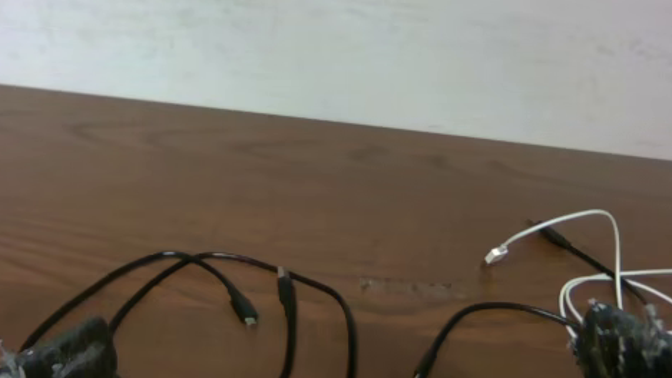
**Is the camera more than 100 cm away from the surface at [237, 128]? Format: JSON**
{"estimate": false}

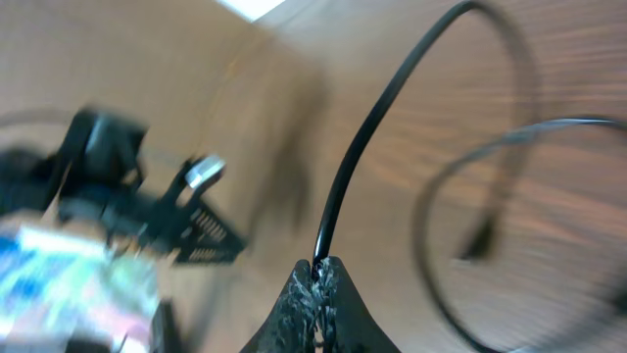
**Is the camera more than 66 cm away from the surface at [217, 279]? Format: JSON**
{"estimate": false}

